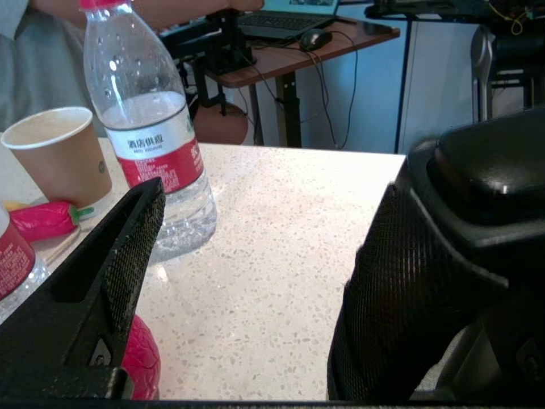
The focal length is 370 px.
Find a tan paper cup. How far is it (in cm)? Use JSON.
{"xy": [57, 153], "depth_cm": 32.1}
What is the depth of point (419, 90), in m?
1.475
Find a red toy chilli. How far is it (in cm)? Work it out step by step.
Location: (41, 219)
Opposite edges: (42, 204), (49, 238)
Size in pixels = √((49 - 42)² + (238 - 204)²) = 35 px
Physical size ≈ 3.2 cm
Distance from the camera = focal length · physical size / size in pixels = 370 · 3.2 / 35 = 33.8 cm
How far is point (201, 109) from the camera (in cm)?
104.5
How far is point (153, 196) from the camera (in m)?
0.115
